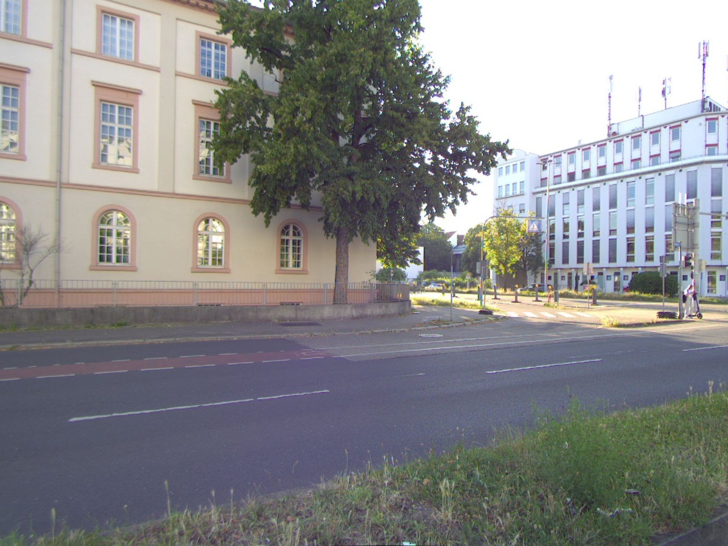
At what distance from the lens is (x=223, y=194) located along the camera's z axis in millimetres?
19936

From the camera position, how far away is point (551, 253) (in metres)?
67.4

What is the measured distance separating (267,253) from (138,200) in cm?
546

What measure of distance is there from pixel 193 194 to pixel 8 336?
916 centimetres

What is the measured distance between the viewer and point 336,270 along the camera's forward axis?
19149 millimetres

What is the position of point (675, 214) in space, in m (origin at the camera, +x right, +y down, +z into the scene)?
(18.12, -3.28, 24.94)

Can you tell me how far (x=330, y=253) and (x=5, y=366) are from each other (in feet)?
48.9

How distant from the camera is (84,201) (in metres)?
17.7

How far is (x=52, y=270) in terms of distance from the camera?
17256mm

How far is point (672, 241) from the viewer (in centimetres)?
2024

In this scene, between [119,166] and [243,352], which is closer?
[243,352]

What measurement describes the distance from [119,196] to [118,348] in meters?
9.82

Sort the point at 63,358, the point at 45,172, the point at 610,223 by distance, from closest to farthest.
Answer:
the point at 63,358
the point at 45,172
the point at 610,223

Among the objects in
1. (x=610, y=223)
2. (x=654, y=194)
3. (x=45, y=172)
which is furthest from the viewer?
(x=610, y=223)

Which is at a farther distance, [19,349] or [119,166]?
[119,166]

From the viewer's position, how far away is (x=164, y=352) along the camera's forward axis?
32.0 feet

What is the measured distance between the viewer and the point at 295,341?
11.6 m

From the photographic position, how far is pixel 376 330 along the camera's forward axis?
48.3 feet

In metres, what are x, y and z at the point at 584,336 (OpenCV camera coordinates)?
(6.25, 1.74, 12.28)

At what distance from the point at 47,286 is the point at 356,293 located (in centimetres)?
1251

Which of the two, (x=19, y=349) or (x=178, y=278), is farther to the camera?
(x=178, y=278)

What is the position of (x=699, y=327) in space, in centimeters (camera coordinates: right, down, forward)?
(1146, 180, 1461)

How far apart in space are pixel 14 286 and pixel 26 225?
7.00 feet
